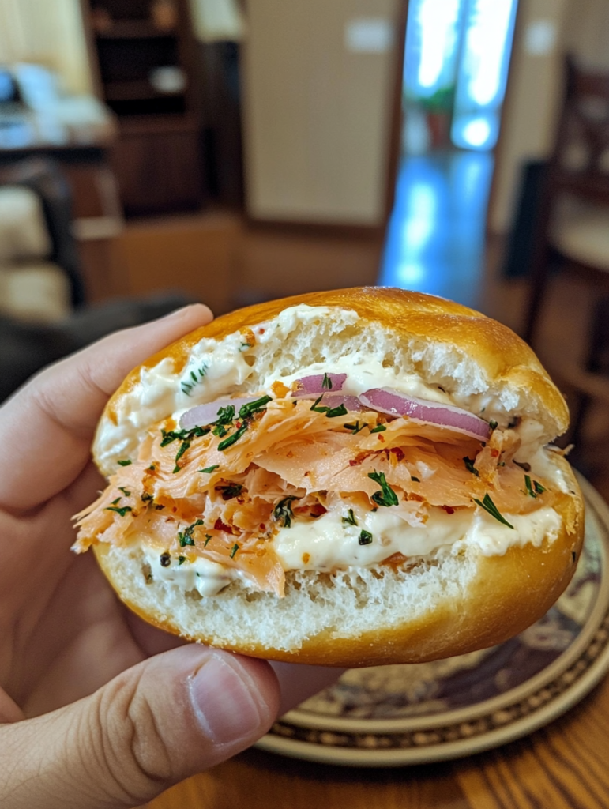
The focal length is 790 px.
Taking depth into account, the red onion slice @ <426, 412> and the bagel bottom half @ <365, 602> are 42 mm apart.
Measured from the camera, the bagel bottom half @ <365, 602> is 168 mm away.
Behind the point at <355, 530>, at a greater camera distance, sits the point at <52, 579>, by 62 mm.
